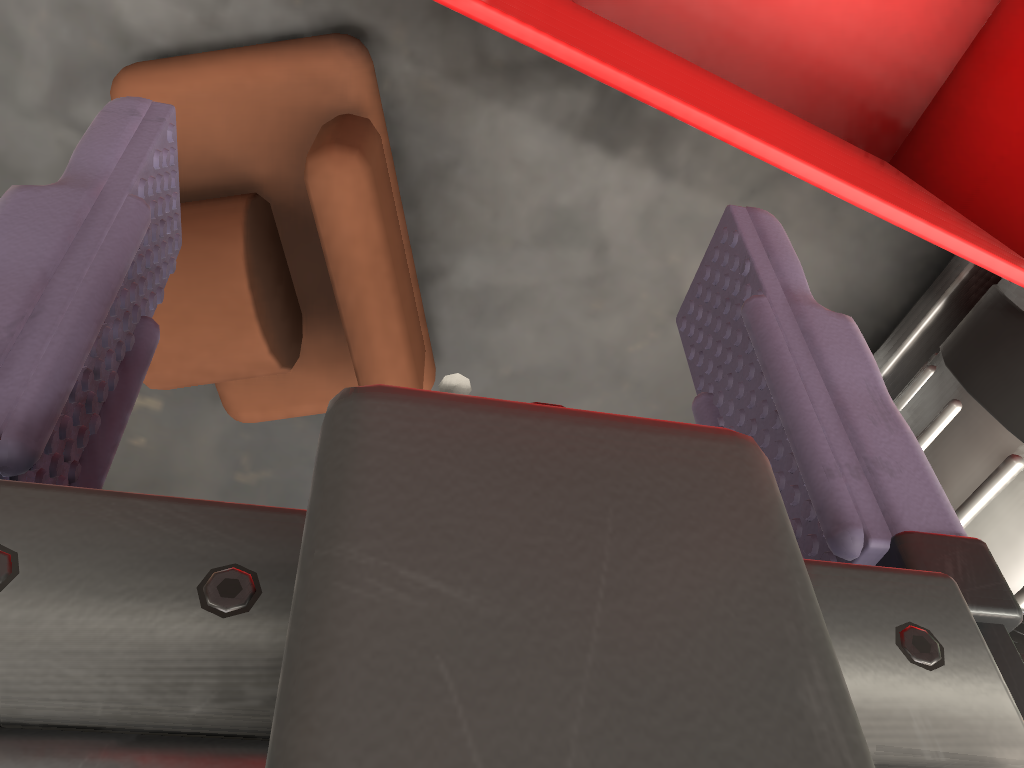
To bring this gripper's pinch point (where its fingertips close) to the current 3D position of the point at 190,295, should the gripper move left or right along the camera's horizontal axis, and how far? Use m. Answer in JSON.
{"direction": "left", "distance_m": 0.080}

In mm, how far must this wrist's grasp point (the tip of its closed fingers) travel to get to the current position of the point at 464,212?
150

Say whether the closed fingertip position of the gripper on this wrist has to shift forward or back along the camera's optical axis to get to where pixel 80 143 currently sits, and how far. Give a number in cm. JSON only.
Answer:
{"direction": "back", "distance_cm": 3.1}

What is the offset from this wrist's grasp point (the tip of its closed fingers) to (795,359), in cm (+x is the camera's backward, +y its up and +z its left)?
(3.1, -2.6, -5.2)

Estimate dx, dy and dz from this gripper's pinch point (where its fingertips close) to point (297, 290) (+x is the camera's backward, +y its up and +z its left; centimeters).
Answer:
(-13.4, 0.2, 6.2)

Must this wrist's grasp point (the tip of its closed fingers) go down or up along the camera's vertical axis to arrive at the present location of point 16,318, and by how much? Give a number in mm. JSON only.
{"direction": "down", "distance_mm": 22}

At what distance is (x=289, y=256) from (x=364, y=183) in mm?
64

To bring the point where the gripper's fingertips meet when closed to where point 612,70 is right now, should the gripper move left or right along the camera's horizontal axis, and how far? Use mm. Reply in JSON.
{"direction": "right", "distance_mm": 31}

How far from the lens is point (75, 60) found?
0.881 ft

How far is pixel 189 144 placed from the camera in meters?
0.26

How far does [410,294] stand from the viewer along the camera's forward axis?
277 millimetres

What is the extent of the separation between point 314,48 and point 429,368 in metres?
0.12

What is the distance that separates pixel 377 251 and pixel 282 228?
55 mm

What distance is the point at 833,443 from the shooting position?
0.368ft

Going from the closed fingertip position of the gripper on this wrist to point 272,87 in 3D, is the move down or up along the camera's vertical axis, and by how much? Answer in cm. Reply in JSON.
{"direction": "up", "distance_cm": 5.9}

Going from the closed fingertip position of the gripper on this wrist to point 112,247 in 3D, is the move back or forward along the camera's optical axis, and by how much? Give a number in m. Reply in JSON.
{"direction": "back", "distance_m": 0.046}

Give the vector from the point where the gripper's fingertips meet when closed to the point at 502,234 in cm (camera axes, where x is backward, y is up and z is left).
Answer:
(-15.1, 2.4, -0.7)

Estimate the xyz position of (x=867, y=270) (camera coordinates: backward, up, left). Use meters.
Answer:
(-0.322, 0.043, -0.134)

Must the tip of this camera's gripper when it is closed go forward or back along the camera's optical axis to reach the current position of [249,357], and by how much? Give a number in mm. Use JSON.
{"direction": "forward", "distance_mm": 97}

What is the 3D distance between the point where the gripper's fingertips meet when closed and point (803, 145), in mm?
104
